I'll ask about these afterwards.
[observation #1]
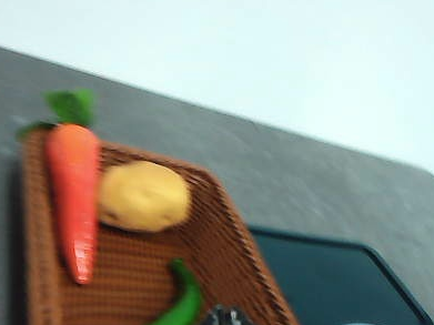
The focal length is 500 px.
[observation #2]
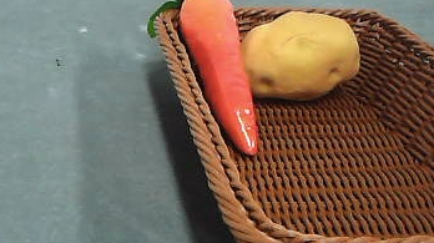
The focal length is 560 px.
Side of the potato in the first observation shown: left.
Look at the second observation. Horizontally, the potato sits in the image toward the right.
